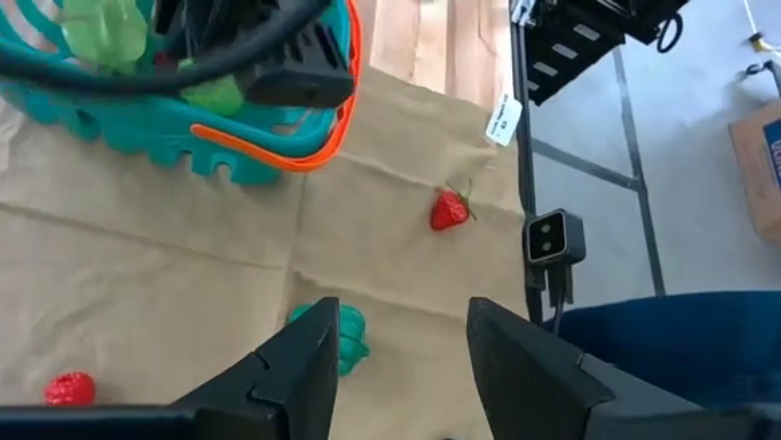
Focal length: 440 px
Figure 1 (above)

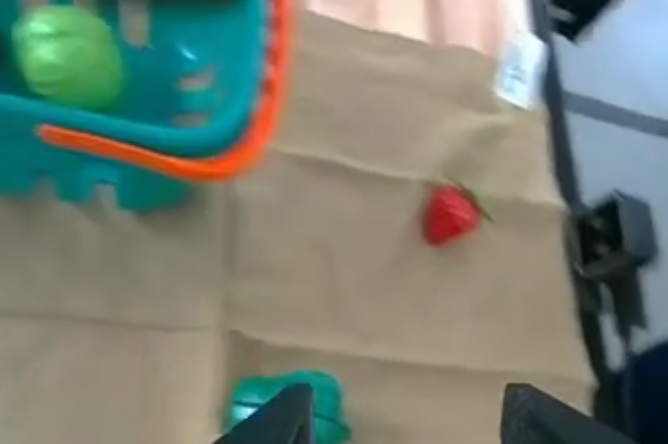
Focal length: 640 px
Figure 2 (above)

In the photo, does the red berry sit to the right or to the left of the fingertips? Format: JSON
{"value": "right"}
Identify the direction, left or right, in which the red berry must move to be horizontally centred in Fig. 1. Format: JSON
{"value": "right"}
